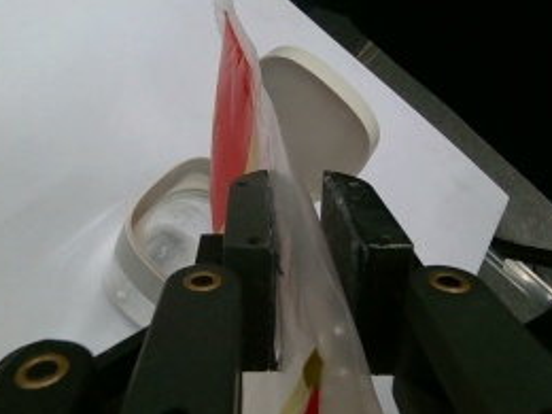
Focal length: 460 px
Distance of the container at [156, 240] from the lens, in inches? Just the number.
9.6

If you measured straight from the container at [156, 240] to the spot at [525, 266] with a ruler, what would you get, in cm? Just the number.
146.6

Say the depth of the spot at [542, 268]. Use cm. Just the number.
146.2

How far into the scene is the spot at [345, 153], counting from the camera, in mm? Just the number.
224

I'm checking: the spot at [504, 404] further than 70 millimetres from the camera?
no

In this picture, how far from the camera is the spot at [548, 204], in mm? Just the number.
1615

